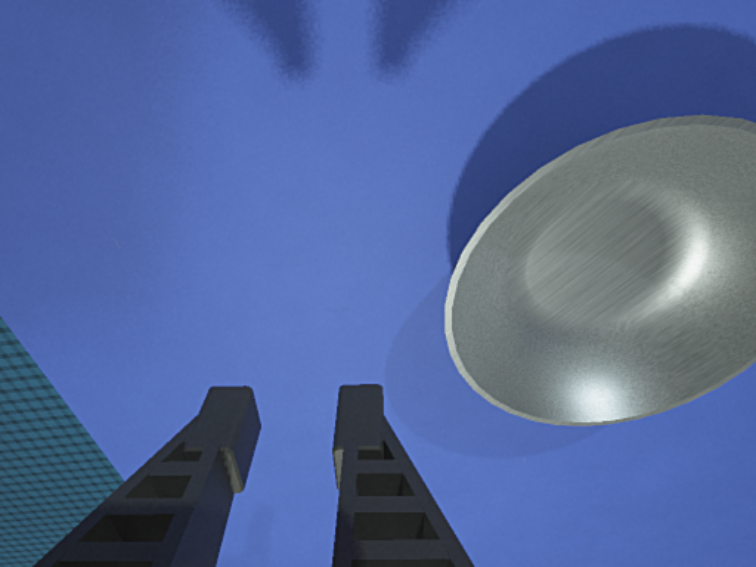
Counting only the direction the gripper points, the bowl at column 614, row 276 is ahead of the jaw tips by 4.4 inches.
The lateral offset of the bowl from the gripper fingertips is 5.3 inches right.
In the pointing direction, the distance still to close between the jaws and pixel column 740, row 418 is 4.7 inches.
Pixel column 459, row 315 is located 4.2 inches from the end effector's fingertips.
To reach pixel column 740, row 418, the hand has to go right.
